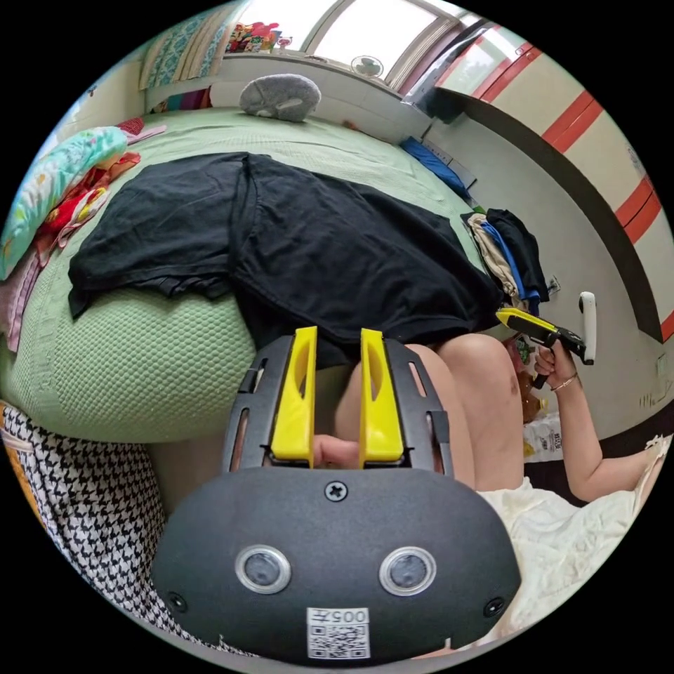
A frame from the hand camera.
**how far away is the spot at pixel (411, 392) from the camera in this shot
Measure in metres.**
about 0.083 m

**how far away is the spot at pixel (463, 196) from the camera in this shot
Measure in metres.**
about 1.091 m

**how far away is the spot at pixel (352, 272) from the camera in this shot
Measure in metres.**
about 0.292 m

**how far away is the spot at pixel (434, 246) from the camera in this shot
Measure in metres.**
about 0.375 m

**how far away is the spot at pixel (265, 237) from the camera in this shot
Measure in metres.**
about 0.239 m

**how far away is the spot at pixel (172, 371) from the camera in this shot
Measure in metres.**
about 0.172 m

